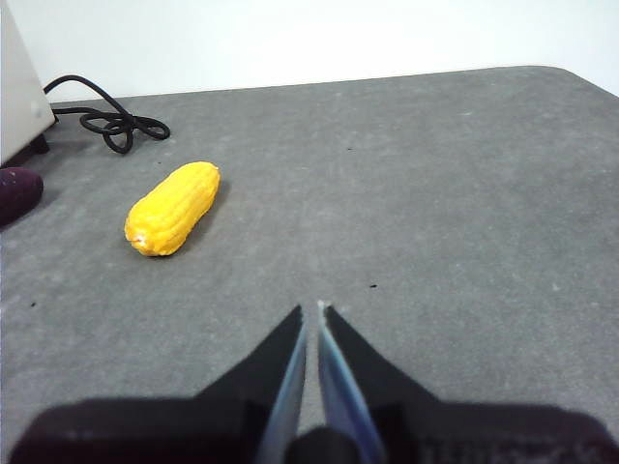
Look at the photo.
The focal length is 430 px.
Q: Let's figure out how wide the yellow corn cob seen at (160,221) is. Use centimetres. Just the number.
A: 4.5
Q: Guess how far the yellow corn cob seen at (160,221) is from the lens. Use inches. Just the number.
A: 13.1
